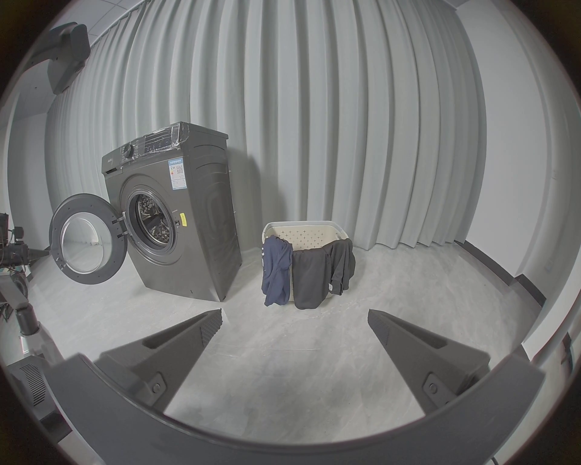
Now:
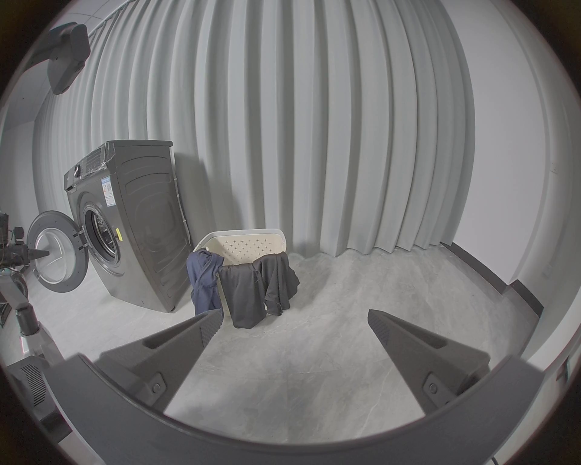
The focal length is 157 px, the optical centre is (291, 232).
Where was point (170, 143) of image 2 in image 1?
[226, 136]
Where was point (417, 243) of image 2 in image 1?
[435, 240]
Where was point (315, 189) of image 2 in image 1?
[355, 189]
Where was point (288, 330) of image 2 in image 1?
[342, 310]
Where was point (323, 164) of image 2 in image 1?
[362, 166]
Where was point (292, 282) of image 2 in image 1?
[352, 265]
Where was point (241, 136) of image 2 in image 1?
[293, 136]
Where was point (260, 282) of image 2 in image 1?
[329, 264]
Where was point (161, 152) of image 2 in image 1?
[221, 143]
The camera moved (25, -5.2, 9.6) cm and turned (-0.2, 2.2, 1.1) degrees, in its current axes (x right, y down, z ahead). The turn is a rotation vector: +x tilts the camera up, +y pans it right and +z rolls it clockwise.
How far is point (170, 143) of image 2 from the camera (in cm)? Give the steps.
In image 1: (226, 136)
Lens distortion: too large to triangulate
Estimated depth ≈ 64.6 cm
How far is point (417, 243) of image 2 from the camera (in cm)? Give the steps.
In image 1: (435, 240)
Lens distortion: too large to triangulate
Estimated depth ≈ 117.7 cm
